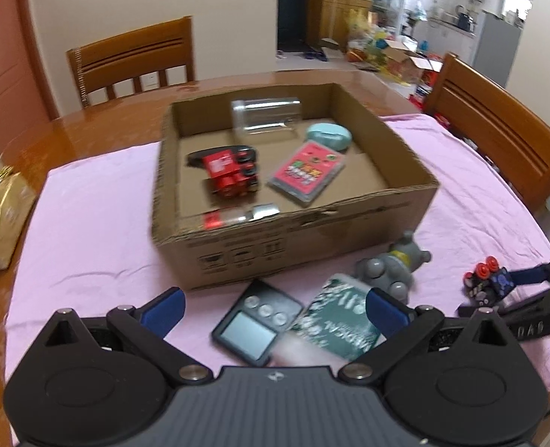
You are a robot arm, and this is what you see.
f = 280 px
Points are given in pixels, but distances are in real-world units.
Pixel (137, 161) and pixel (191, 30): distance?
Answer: It comes to 55.6 cm.
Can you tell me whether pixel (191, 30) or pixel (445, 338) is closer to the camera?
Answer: Pixel (445, 338) is the nearer one.
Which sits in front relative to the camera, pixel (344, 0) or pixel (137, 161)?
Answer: Closer: pixel (137, 161)
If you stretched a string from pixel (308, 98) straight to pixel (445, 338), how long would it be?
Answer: roughly 38.7 cm
